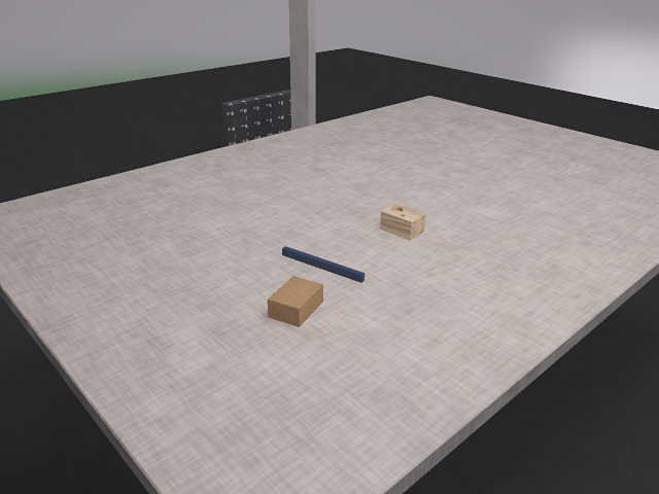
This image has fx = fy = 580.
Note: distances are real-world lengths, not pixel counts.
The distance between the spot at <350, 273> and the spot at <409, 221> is 7 inches.
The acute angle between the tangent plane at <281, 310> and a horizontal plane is 89°.
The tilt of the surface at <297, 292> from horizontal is 0°.
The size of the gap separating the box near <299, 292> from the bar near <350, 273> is 3 inches.
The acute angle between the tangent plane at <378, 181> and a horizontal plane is 0°.
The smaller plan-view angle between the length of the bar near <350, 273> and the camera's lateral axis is 33°.
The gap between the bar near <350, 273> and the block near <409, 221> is 6 inches.
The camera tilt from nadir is 61°.
